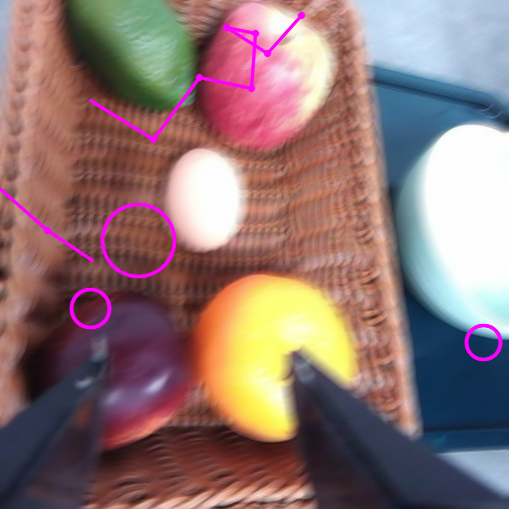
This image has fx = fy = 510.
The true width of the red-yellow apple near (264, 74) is 7 centimeters.
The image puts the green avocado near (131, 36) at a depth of 26 centimeters.
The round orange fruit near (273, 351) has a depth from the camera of 23 centimeters.
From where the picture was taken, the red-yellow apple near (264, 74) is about 26 centimeters away.
